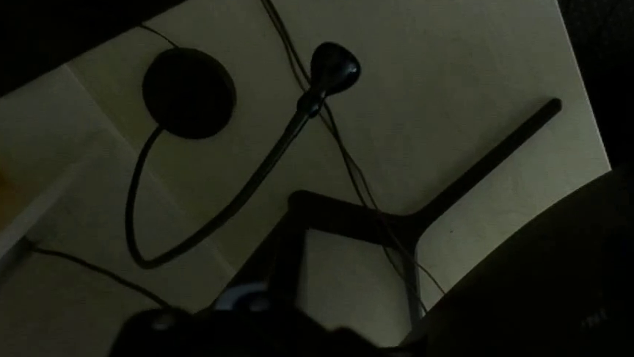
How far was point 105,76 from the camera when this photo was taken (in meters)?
0.737

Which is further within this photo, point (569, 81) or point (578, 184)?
point (578, 184)

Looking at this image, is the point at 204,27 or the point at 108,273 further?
the point at 108,273

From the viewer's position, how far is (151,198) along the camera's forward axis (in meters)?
0.814

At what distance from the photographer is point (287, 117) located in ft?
2.411

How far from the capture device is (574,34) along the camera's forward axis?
1.381 meters

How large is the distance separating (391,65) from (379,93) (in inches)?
1.60

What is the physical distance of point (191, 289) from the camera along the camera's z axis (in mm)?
894

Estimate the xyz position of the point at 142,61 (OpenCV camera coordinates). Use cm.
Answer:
(-22.5, -15.2, 72.1)

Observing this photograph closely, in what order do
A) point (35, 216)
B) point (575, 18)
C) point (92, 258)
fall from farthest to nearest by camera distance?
point (575, 18), point (92, 258), point (35, 216)

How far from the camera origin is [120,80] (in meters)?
0.738

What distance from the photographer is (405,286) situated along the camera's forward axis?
83.9 centimetres

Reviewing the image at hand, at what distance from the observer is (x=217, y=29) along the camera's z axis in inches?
27.21

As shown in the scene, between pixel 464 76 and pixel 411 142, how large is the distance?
0.372 ft

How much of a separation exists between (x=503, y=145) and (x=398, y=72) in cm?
17.5

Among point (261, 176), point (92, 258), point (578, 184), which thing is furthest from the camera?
point (92, 258)

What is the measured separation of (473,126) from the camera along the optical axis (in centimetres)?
71.1

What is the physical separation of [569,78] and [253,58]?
0.405 metres

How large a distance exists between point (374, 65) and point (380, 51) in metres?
0.018

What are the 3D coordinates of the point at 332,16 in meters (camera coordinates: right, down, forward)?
(0.020, -0.199, 0.665)

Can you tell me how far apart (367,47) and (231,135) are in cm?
22.5

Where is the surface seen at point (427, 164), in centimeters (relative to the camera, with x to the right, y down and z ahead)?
(15.4, -2.0, 74.2)

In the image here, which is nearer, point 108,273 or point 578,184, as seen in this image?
point 578,184
